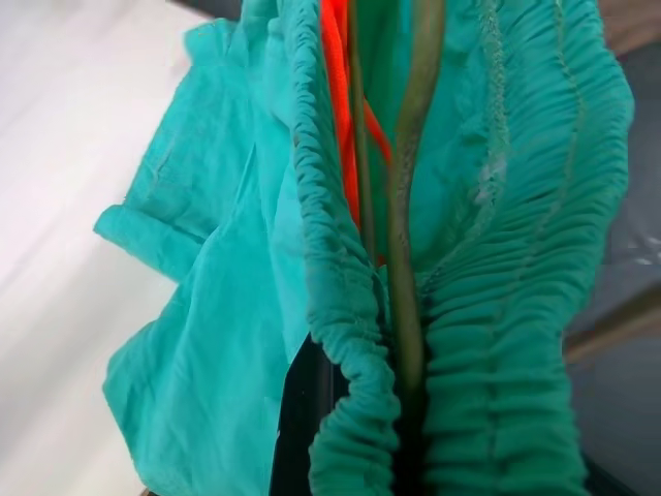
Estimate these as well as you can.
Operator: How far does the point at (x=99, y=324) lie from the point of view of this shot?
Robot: The camera is 12.0 inches from the point at (x=99, y=324).
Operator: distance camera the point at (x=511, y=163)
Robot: It's about 3.4 inches away.
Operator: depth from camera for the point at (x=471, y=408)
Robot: About 2.4 inches.
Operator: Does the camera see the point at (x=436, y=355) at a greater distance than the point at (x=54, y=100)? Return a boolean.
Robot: false
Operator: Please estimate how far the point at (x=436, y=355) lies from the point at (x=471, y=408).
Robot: Estimated: 0.4 inches.
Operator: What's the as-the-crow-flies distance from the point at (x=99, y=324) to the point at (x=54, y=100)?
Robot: About 10.6 inches apart.
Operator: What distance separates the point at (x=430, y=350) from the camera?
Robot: The camera is 2.6 inches from the point at (x=430, y=350).
